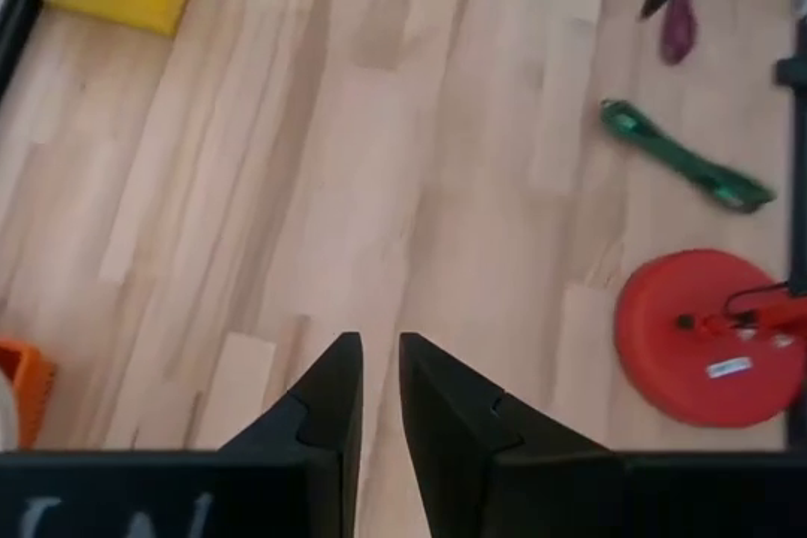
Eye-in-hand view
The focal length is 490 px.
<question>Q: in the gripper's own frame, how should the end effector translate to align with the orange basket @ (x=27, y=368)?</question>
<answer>Left by 216 mm; down by 112 mm</answer>
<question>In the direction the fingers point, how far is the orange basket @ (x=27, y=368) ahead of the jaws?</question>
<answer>179 mm</answer>
